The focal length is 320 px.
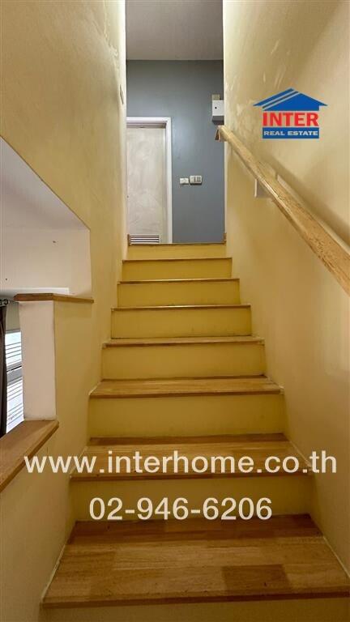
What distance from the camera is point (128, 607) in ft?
3.15

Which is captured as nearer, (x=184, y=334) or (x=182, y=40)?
(x=184, y=334)

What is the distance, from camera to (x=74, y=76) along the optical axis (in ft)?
4.25

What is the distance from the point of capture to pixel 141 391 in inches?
59.2

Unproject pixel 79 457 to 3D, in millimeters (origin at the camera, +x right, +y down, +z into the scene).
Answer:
(-382, 590, 1287)

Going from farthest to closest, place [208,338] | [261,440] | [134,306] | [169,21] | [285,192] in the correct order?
1. [169,21]
2. [134,306]
3. [208,338]
4. [261,440]
5. [285,192]

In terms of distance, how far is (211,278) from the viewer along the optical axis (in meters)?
2.57

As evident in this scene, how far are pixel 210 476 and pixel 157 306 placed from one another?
1.19 m

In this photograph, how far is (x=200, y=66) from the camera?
428 centimetres

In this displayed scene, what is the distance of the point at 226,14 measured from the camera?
2559mm

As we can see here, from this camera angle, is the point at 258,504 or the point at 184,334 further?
the point at 184,334

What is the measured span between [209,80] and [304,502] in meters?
4.88

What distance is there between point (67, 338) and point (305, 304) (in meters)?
0.93

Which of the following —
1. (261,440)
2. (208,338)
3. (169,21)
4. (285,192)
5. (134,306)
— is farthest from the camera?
(169,21)

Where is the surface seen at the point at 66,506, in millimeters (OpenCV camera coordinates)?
(-388, 696, 1142)

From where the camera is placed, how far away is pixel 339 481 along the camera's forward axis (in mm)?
1041

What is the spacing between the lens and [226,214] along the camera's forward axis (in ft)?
9.18

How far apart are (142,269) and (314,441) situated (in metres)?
1.81

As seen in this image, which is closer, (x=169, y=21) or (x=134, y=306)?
(x=134, y=306)

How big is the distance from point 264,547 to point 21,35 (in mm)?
1692

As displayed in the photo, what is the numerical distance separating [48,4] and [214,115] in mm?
3689

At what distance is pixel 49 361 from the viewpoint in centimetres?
108

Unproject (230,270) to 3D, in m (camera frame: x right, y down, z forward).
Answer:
(0.45, -0.33, 2.60)
